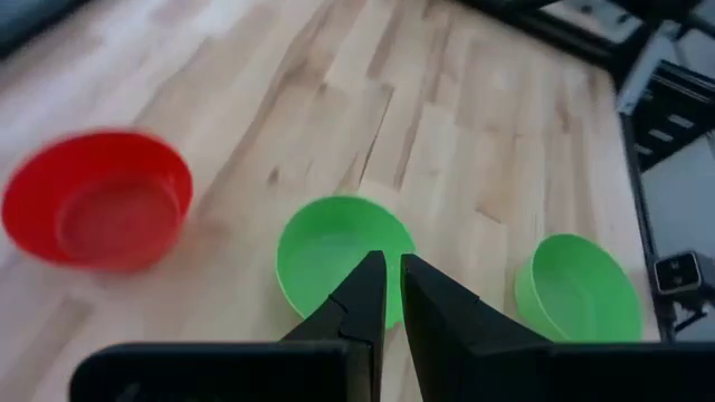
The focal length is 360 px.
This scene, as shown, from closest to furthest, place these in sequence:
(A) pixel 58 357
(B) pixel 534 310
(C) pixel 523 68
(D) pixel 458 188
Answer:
(A) pixel 58 357
(B) pixel 534 310
(D) pixel 458 188
(C) pixel 523 68

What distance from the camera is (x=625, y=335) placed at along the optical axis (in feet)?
1.137

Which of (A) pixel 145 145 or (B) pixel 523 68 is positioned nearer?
(A) pixel 145 145

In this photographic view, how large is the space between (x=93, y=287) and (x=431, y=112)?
0.424m

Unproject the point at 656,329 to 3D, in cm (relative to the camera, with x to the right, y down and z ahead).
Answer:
(34.5, 14.7, 41.7)

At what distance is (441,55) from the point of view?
0.569 meters

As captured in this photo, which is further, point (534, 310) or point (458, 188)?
point (458, 188)

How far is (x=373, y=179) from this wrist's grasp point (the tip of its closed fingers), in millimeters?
304

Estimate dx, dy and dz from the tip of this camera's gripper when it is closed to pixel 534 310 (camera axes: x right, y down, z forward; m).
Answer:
(0.153, 0.081, 0.228)

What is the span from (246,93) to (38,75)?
200 mm

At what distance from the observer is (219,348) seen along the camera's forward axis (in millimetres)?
35

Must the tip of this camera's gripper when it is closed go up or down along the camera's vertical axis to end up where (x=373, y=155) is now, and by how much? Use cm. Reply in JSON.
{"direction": "up", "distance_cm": 7.7}

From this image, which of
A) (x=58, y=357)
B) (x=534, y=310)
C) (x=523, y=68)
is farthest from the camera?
(x=523, y=68)

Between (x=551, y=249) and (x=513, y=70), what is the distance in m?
0.350

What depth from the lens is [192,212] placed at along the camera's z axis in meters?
0.331

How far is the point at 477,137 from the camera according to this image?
0.500 meters

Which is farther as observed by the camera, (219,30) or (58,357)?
(219,30)

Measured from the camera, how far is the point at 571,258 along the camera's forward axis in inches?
15.46

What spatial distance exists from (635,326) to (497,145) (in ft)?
0.871

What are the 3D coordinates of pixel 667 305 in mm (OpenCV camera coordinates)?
(368, 121, 429)

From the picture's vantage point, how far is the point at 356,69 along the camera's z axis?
49.9 cm

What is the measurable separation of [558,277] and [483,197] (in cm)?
12.2

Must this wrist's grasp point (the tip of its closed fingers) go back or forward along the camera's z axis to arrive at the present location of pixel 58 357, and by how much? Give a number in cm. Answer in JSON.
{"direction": "forward", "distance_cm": 14.0}

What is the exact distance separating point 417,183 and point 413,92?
0.159 metres

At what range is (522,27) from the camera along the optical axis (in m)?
0.688

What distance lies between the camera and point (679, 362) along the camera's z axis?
35mm

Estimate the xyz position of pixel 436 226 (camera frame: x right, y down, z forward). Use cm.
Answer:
(8.4, 2.4, 40.1)
